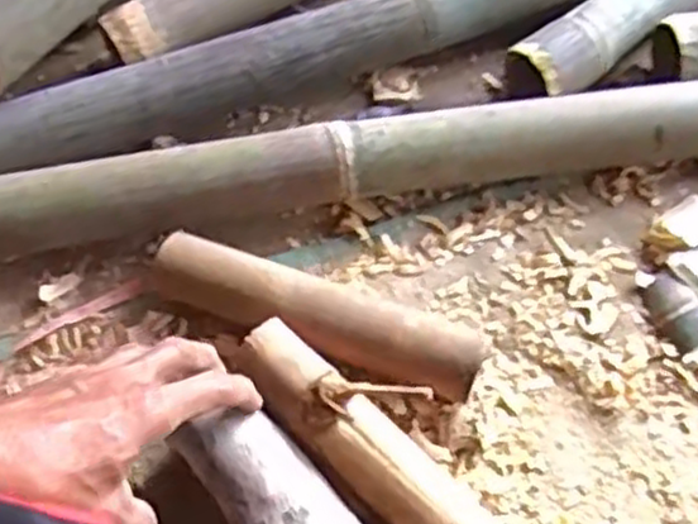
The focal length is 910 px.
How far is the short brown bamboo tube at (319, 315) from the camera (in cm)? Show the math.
Endpoints: (152, 260), (479, 370)
True size ≈ 24.4 cm
Apparent size = √((479 - 152)² + (370 - 260)²) = 345 px
Depth = focal length × true size / apparent size = 910 × 24.4 / 345 = 64.4 cm
